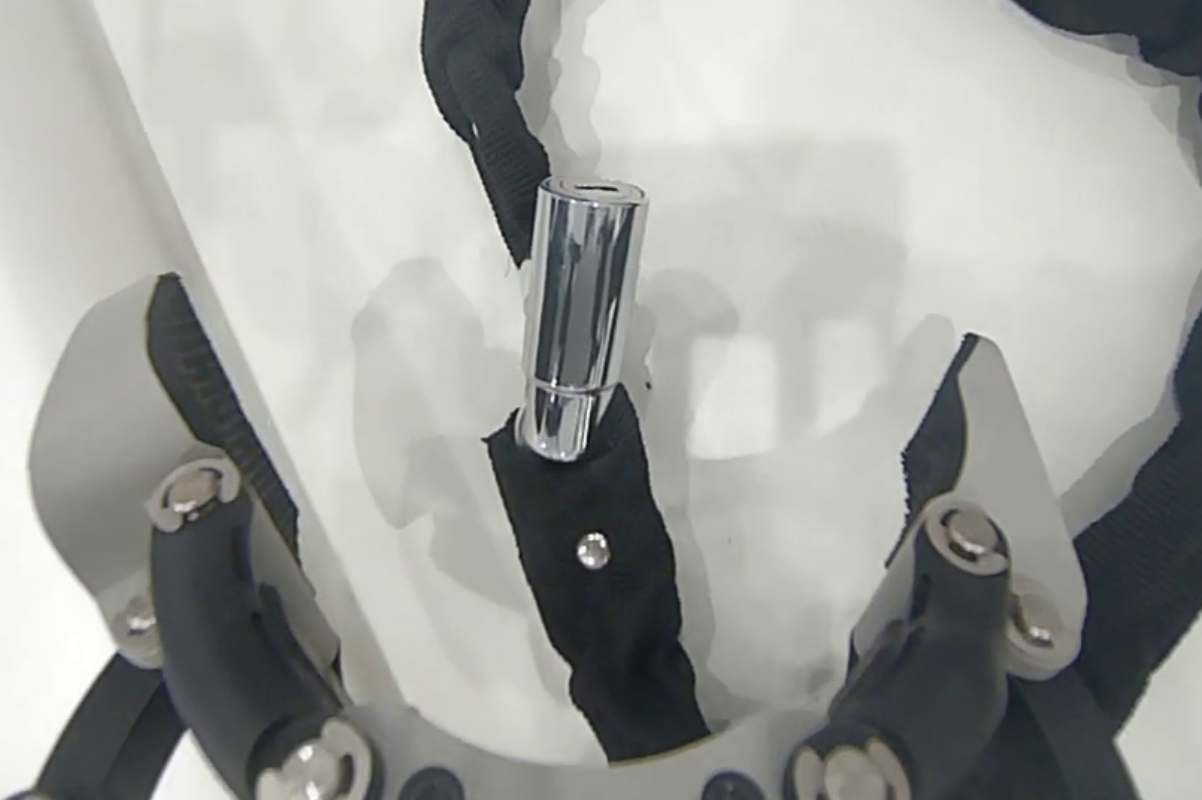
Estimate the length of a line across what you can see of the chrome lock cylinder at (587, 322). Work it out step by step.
True size: about 1.7 cm
Edge pixels: (526, 314), (627, 328)
Apparent size = sqrt((627 - 526)^2 + (328 - 314)^2) = 102 px
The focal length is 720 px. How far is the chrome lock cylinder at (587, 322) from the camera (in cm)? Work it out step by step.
Distance from the camera = focal length * true size / apparent size = 720 * 1.7 / 102 = 12.0 cm
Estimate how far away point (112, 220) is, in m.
0.17
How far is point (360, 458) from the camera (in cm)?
16.7
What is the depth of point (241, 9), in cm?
18.0
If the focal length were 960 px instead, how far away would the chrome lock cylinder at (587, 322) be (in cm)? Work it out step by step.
Distance from the camera = focal length * true size / apparent size = 960 * 1.7 / 102 = 16.0 cm
